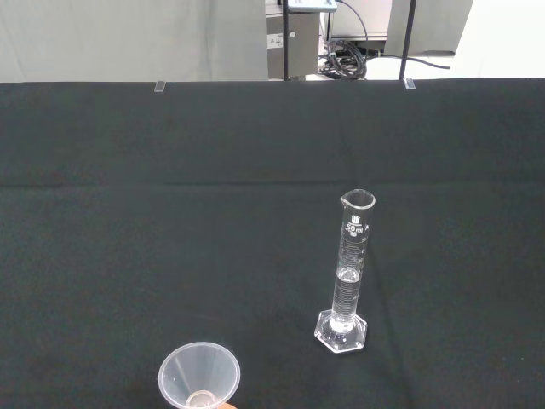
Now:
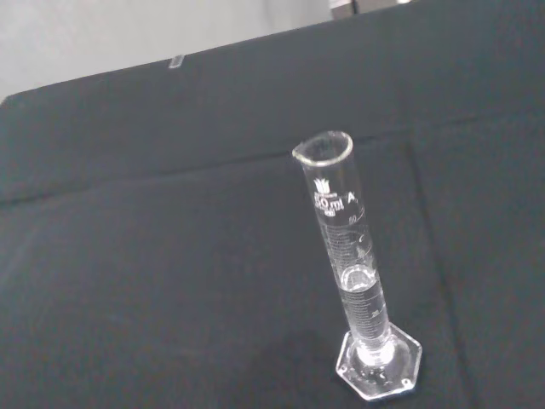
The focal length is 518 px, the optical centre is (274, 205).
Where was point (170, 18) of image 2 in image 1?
[113, 25]
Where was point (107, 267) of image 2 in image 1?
[128, 250]
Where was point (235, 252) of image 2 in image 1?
[233, 251]
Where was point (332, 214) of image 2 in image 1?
[354, 235]
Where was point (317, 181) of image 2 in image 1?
[353, 216]
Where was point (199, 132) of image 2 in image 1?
[190, 153]
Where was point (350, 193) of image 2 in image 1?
[367, 225]
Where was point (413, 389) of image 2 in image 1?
[362, 348]
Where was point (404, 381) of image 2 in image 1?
[357, 343]
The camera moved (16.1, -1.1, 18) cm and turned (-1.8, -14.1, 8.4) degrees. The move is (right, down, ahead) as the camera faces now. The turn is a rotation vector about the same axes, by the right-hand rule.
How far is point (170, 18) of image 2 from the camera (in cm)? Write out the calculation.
Match in image 1: (113, 25)
Lens distortion: small
With the camera's turn undone = (113, 25) rotated by (1.8, 14.1, -8.4) degrees = (220, 31)
Disparity in x = 220 - 170 = 50 px
Pixels from centre = 220 - 274 = -54 px
Depth = (focal length * move right - pixels from centre * move ahead) / disparity = (518 * 16.1 - (-54) * 18) / 50 = (8339.8 - (-972)) / 50 = 9311.8 / 50 = 186.2 cm
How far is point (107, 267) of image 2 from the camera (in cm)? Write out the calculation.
Match in image 1: (128, 250)
Lens distortion: small
With the camera's turn undone = (128, 250) rotated by (1.8, 14.1, -8.4) degrees = (265, 243)
Disparity in x = 265 - 107 = 158 px
Pixels from centre = 265 - 274 = -9 px
Depth = (focal length * move right - pixels from centre * move ahead) / disparity = (518 * 16.1 - (-9) * 18) / 158 = (8339.8 - (-162)) / 158 = 8501.8 / 158 = 53.8 cm
